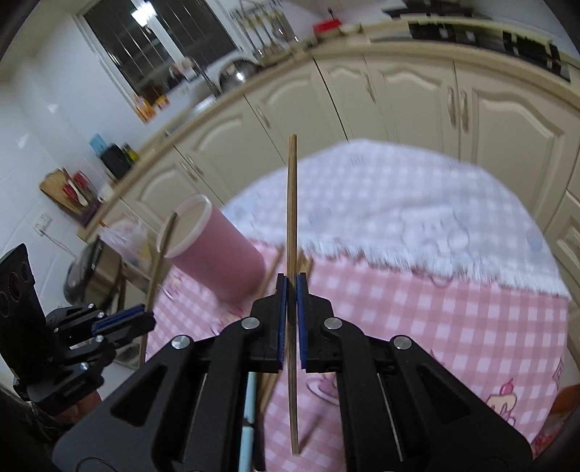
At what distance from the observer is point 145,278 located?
101.4 centimetres

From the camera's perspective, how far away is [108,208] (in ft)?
3.12

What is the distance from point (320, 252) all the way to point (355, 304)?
0.242 ft

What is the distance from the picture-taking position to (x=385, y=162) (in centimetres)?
29.6

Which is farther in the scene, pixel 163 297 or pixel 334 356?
pixel 163 297

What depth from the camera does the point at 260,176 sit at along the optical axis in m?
1.26

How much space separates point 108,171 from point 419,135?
1.90 metres

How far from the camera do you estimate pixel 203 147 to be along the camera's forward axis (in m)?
1.03

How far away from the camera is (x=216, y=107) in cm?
95.0

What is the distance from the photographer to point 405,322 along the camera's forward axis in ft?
0.54

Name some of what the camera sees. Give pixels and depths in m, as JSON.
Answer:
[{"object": "cabinets", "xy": [416, 105], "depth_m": 0.634}]

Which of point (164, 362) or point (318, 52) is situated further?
point (318, 52)

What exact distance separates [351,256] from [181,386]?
210mm

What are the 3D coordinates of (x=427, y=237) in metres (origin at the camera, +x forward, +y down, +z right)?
(0.202, 0.015, 0.140)

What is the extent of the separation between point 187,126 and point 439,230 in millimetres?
1110

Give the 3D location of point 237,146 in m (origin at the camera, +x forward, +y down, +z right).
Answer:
(1.105, -0.401, -0.288)

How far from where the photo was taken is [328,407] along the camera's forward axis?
0.14 m

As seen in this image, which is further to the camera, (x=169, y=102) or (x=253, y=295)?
(x=169, y=102)
